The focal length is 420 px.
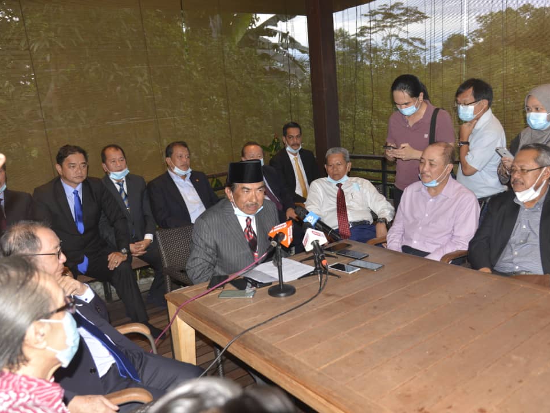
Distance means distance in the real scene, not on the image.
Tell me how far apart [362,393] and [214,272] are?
156cm

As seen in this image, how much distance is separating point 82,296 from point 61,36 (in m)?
3.89

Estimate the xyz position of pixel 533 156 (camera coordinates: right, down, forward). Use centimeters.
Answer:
(155, -30, 252)

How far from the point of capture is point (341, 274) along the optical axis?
7.56 feet

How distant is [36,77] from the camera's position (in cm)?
478

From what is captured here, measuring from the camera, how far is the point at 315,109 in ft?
19.3

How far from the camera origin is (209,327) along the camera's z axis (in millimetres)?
1892

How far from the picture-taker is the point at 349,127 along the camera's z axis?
665cm

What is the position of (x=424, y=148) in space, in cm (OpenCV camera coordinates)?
(131, -51, 368)

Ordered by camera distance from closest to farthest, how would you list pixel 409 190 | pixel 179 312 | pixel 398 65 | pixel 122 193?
pixel 179 312 < pixel 409 190 < pixel 122 193 < pixel 398 65

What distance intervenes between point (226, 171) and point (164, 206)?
2.03 meters

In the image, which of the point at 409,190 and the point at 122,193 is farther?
the point at 122,193

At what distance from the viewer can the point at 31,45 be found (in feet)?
15.4

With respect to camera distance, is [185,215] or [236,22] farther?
[236,22]

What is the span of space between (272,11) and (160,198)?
4014mm

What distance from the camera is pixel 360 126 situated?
6480 mm

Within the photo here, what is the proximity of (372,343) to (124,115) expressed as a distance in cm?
478

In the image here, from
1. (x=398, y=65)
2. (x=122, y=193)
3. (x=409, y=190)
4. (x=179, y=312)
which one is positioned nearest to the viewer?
(x=179, y=312)

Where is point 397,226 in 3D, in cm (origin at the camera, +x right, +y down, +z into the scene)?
(97, 16, 332)

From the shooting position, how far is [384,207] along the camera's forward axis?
384 centimetres

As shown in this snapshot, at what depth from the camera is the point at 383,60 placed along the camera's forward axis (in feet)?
19.5

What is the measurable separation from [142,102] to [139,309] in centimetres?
302

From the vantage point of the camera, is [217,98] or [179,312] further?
[217,98]
